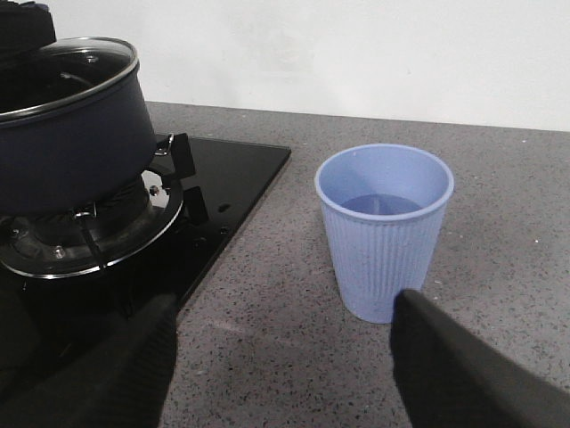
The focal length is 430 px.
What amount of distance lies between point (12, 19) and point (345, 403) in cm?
34.1

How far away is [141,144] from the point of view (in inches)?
14.59

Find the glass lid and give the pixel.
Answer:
(77, 67)

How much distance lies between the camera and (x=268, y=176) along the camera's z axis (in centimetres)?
46.5

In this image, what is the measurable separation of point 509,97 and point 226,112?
0.359 metres

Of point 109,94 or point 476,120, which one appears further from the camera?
point 476,120

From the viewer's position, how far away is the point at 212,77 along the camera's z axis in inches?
24.32

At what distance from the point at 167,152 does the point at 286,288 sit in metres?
0.189

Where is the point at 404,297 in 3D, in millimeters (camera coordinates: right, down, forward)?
(28, 23, 107)

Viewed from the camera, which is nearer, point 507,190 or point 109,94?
point 109,94

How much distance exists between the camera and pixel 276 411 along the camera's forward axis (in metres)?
0.268

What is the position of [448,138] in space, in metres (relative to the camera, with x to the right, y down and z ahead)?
(0.182, -0.075, 0.497)

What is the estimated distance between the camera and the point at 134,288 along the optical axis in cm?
35.4

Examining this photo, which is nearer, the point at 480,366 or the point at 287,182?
the point at 480,366

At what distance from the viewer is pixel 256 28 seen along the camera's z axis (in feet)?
1.811

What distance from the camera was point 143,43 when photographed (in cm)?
62.3

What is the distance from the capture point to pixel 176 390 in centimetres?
28.6

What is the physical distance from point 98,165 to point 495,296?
310 mm
